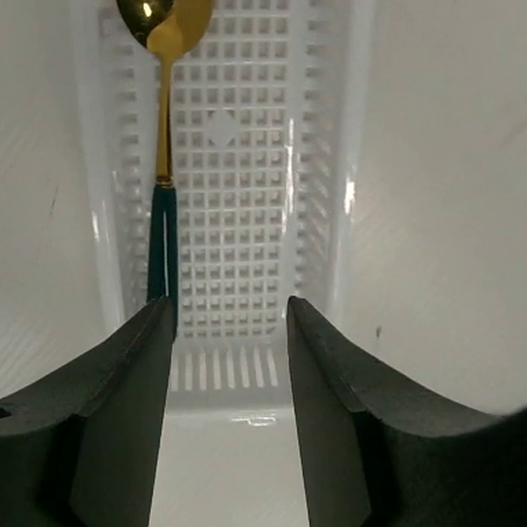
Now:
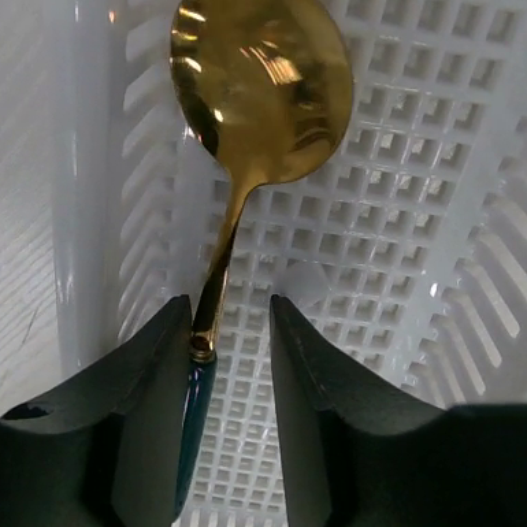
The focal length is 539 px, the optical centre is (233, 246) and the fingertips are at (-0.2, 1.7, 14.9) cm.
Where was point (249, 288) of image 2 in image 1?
[189, 136]
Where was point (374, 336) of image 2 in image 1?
[271, 157]
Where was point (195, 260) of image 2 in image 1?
[151, 124]
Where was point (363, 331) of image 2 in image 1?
[265, 155]
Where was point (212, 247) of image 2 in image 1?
[159, 110]
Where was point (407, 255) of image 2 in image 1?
[275, 95]
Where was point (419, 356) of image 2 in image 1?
[302, 166]
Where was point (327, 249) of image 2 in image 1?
[229, 99]
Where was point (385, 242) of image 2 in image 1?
[260, 88]
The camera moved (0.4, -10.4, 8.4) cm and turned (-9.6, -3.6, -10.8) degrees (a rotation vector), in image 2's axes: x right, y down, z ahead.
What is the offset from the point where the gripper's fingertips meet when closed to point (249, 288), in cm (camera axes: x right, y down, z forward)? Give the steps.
In image 1: (189, 136)
Lens distortion: small
Corrected for the turn = (189, 136) rotated by (9.6, 3.6, 10.8) degrees = (253, 35)
Shift in y = 35 - 288 = -253 px
Pixels from centre = 35 - 246 = -211 px
Depth = (focal length * move down - pixels from centre * move ahead) / shift = (539 * (-10.4) - (-211) * 8.4) / (-253) = (-5605.6 - (-1772.4)) / (-253) = -3833.2 / (-253) = 15.2 cm
Right of the camera = (x - centre x) * depth / focal length = (249 - 233) * 15.2 / 539 = 0.5 cm
Down from the camera = (y - centre y) * depth / focal length = (288 - 246) * 15.2 / 539 = 1.2 cm
From the fingertips = (right, down, depth) - fingertips = (0.5, 1.2, 15.2) - (-0.2, 1.7, 14.9) = (0.7, -0.5, 0.3) cm
Between the fingers? maybe
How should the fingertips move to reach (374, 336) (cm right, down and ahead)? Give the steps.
In image 1: (271, 157)
Lens distortion: small
Corrected for the turn = (271, 157) rotated by (9.6, 3.6, 10.8) degrees = (333, 73)
Shift in y = 73 - 336 = -263 px
Pixels from centre = 73 - 246 = -173 px
Depth = (focal length * move down - pixels from centre * move ahead) / shift = (539 * (-10.4) - (-173) * 8.4) / (-263) = (-5605.6 - (-1453.2)) / (-263) = -4152.4 / (-263) = 15.8 cm
Right of the camera = (x - centre x) * depth / focal length = (374 - 233) * 15.8 / 539 = 4.1 cm
Down from the camera = (y - centre y) * depth / focal length = (336 - 246) * 15.8 / 539 = 2.6 cm
From the fingertips = (right, down, depth) - fingertips = (4.1, 2.6, 15.8) - (-0.2, 1.7, 14.9) = (4.3, 0.9, 0.9) cm
Between the fingers? maybe
